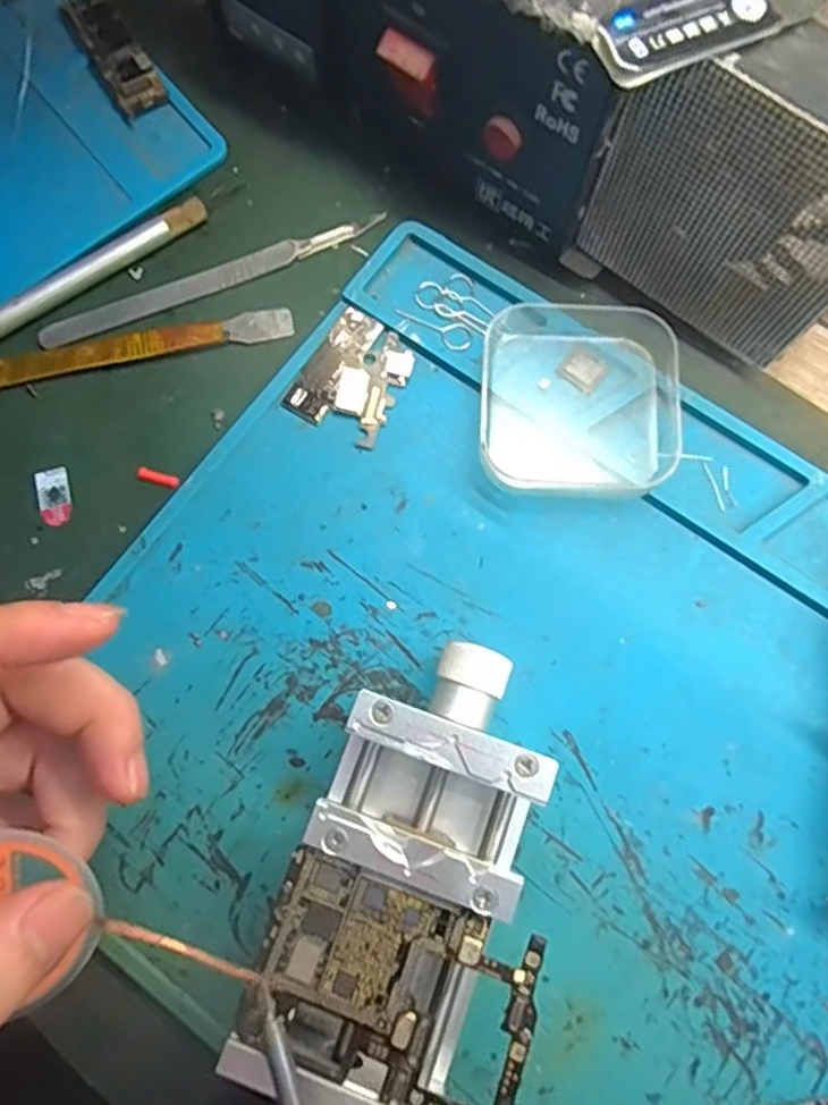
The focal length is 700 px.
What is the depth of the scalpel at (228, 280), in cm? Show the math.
Edge pixels: (39, 342), (385, 219)
Actual span ≈ 13.4 cm
Apparent span = √((385 − 39)² + (342 − 219)²) = 367 px
Distance from the camera = focal length × actual span ÷ apparent span = 700 × 13.4 ÷ 367 = 25.6 cm
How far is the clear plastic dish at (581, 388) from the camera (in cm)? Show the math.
Edge pixels: (480, 399), (680, 399)
Actual span ≈ 6.7 cm
Apparent span = 680 − 480 = 200 px
Distance from the camera = focal length × actual span ÷ apparent span = 700 × 6.7 ÷ 200 = 23.4 cm
